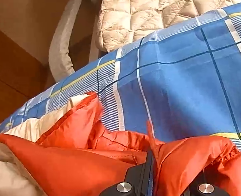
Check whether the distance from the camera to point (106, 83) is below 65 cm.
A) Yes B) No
A
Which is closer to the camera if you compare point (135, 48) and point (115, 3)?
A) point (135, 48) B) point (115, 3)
A
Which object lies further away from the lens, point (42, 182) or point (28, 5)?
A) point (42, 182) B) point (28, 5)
B
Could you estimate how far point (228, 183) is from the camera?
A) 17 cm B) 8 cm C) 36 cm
B
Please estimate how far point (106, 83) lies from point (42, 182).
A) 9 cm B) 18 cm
B
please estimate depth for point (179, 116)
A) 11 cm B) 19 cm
B
